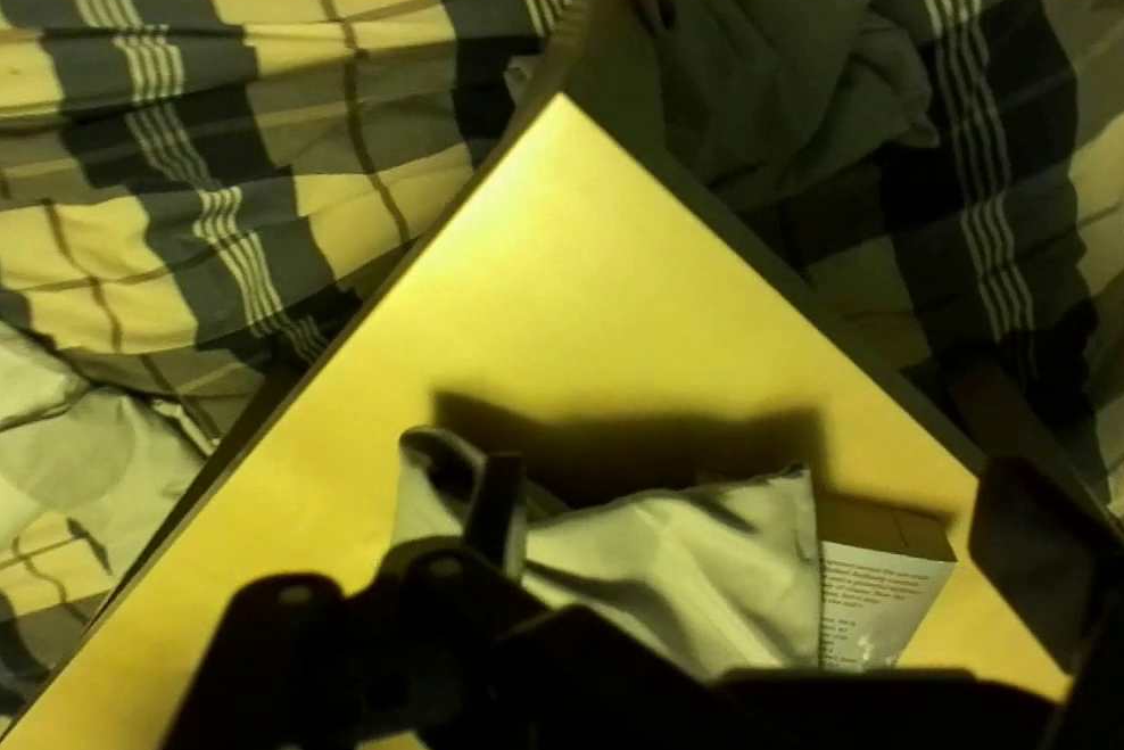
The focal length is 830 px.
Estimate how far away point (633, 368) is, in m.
0.32
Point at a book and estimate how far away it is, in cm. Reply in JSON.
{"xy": [878, 600], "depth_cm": 32.8}
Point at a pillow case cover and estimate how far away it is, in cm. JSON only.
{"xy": [696, 566], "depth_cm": 31.4}
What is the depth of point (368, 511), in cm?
36.2
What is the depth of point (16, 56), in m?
0.64
